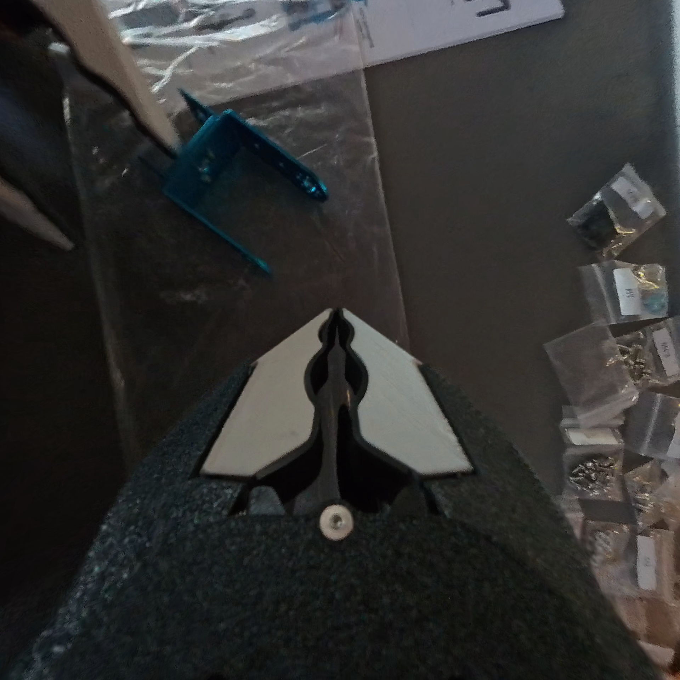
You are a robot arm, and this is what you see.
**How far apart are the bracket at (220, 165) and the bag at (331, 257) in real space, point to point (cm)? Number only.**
8.3

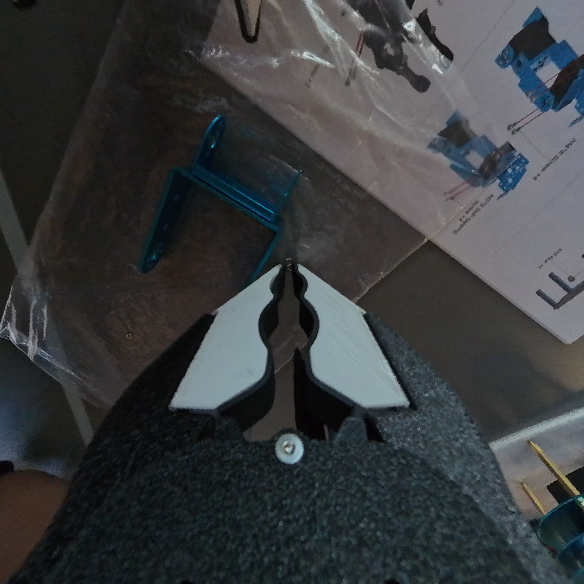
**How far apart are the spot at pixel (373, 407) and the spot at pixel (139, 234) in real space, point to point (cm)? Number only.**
15.4

